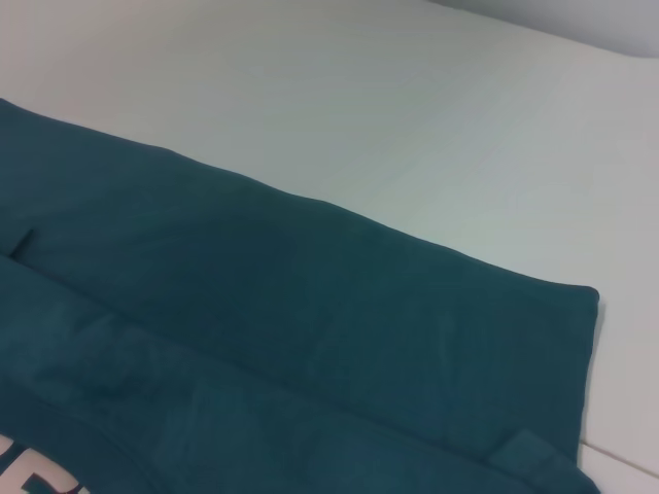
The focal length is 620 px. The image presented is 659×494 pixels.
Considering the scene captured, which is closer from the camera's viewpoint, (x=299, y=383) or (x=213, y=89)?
(x=299, y=383)

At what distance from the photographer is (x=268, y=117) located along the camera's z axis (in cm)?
57.0

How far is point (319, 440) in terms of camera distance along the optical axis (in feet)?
1.086

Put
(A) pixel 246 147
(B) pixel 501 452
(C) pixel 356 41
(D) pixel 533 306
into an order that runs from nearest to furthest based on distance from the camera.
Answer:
(B) pixel 501 452 < (D) pixel 533 306 < (A) pixel 246 147 < (C) pixel 356 41

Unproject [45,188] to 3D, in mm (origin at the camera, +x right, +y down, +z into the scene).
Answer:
(-217, -45, 471)

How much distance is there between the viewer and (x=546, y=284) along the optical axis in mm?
438

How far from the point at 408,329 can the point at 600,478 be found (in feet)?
0.437

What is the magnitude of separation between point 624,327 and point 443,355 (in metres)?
0.129

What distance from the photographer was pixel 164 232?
44.6 centimetres

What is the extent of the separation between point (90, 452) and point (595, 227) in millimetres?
387

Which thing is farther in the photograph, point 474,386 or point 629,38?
point 629,38

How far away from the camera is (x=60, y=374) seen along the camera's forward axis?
352 millimetres

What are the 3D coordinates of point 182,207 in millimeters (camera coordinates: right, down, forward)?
(-114, -31, 467)

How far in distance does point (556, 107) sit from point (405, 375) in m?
0.369

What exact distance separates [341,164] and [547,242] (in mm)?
176

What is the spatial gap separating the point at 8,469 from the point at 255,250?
0.198 m

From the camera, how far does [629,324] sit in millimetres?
418

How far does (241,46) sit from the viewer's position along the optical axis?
2.173 ft

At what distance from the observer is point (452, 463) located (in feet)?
1.066

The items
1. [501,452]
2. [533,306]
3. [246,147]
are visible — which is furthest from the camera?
[246,147]

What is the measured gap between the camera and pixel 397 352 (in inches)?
15.08

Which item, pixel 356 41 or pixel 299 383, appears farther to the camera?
pixel 356 41

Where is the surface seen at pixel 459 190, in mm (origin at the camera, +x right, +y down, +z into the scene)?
(101, -47, 510)
